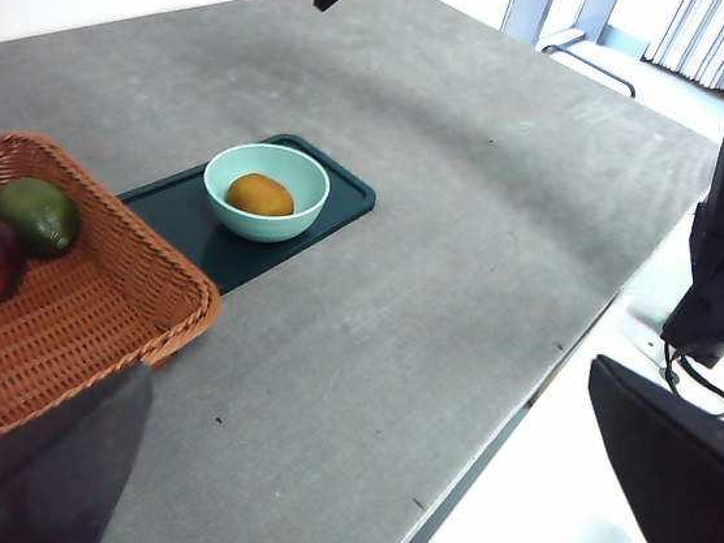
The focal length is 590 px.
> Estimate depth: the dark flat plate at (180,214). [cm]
60.2 cm
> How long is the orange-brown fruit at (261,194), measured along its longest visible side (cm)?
6.5 cm
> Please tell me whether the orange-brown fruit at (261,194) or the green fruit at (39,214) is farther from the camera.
the orange-brown fruit
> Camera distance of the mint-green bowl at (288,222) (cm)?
55.8 cm
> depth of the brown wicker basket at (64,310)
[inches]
18.8 in
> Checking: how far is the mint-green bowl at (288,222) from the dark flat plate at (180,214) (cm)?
12.4 cm
